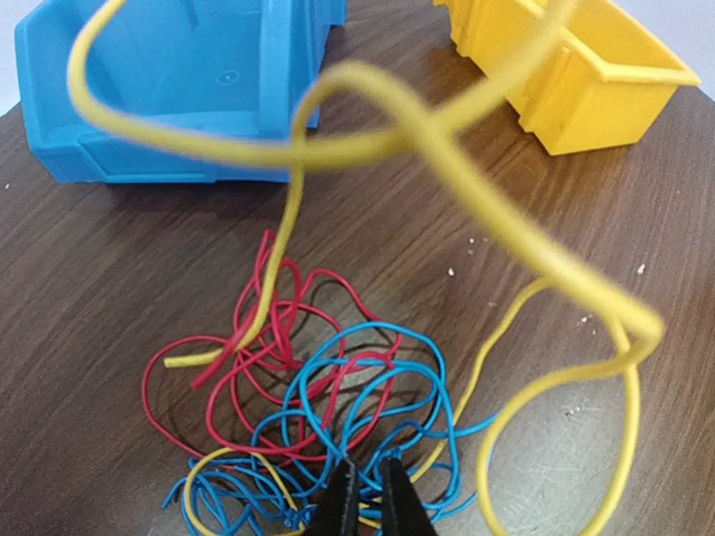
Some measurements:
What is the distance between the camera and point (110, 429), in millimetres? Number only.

138

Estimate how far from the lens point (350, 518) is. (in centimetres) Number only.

6.6

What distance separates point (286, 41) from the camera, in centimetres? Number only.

11.9

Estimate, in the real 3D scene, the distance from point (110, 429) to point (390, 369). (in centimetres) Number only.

13.5

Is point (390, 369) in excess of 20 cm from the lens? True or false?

False

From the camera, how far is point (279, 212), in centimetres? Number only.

18.8

